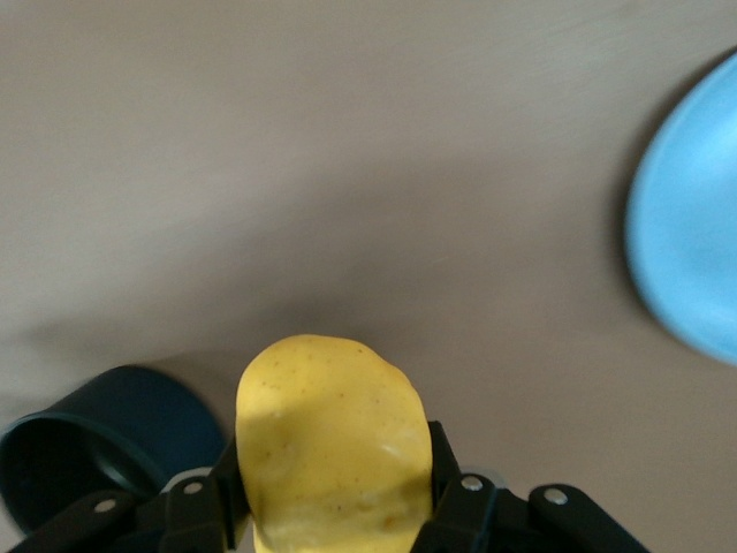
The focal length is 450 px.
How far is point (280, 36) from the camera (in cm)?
28.5
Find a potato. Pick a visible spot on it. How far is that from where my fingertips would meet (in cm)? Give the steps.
Where the fingertips would meet: at (342, 440), depth: about 16.4 cm
Potato: at (334, 434), depth: about 11.7 cm
Ahead = object depth - fingertip depth = 11.7 - 16.4 = -4.7 cm
Right of the fingertips: about 0.1 cm
Down from the fingertips: about -1.9 cm
Straight-line distance = sqrt(ahead^2 + right^2 + down^2) = sqrt((-4.7)^2 + 0.1^2 + (-1.9)^2) = 5.1 cm
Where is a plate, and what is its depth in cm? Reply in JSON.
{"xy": [682, 206], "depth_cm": 25.7}
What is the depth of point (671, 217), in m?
0.259
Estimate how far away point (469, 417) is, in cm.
34.1
